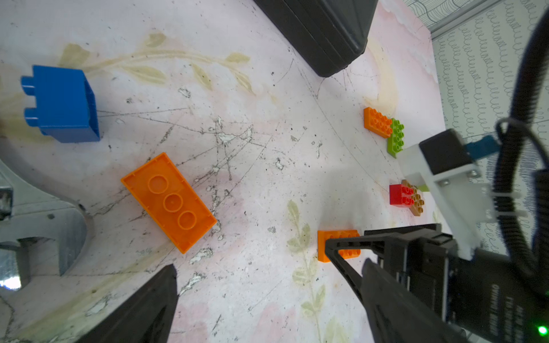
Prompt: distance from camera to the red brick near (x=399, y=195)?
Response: 317 millimetres.

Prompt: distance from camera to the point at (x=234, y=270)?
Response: 169 millimetres.

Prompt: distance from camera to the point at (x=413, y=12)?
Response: 534 millimetres.

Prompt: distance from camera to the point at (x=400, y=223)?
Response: 333 millimetres.

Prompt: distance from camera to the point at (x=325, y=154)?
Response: 253 millimetres.

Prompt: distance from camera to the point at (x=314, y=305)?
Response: 210 millimetres.

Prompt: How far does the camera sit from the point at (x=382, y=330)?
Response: 82 millimetres.

